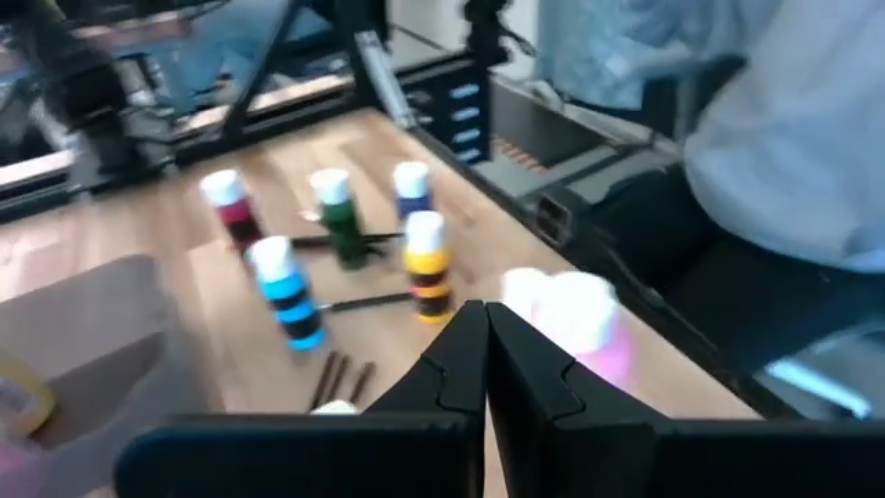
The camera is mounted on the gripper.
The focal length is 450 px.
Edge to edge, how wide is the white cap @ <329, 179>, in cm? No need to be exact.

3 centimeters

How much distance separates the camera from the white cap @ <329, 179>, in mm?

386 millimeters

